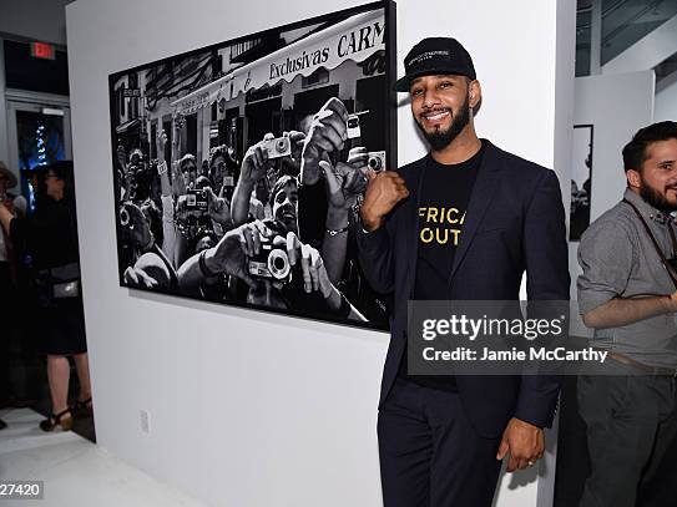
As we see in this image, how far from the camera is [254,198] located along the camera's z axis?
7.36 feet

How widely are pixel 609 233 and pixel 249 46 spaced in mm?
1575

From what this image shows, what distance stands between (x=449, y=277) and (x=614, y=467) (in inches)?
40.1

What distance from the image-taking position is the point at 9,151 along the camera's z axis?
5961 mm

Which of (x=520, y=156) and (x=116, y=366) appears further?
(x=116, y=366)

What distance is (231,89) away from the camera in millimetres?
2309

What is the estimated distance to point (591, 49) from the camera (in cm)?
712

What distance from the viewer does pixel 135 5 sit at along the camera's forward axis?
2.84m

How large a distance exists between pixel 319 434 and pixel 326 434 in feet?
0.11

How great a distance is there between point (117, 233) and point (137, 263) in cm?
25

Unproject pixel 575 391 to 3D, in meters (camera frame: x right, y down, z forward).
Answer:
(1.94, 1.13, 4.34)

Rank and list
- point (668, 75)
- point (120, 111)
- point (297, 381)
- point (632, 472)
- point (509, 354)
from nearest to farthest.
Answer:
point (509, 354)
point (632, 472)
point (297, 381)
point (120, 111)
point (668, 75)

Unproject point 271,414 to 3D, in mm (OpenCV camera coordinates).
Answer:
(-306, 731, 2414)

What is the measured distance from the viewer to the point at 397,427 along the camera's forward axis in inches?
63.0

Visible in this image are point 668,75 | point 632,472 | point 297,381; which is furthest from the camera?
point 668,75

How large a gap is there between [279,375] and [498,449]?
1.12m

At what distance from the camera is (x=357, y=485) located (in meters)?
2.10

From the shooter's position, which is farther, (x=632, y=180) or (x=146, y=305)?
(x=146, y=305)

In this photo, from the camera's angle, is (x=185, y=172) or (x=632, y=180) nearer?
(x=632, y=180)

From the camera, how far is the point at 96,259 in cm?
332

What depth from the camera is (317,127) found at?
2.00 metres

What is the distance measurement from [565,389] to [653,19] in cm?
588

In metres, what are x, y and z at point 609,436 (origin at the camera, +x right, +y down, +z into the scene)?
(0.96, 0.65, 1.87)
